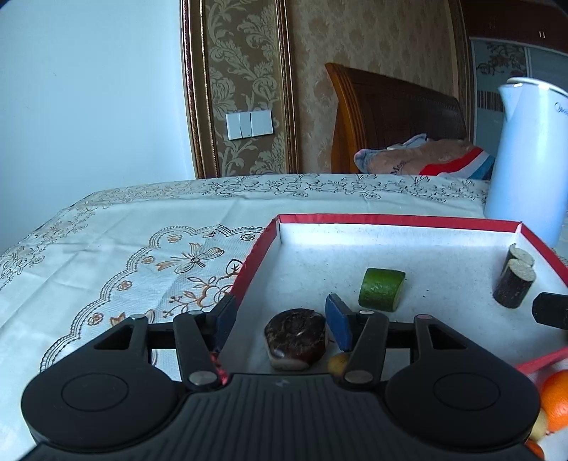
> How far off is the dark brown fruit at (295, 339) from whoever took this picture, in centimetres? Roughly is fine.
15
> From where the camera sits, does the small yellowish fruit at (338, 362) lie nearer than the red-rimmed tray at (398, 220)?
Yes
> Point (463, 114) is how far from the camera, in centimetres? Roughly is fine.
197
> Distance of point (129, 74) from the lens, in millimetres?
615
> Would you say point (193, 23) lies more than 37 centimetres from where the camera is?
Yes
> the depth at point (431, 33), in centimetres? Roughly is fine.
143
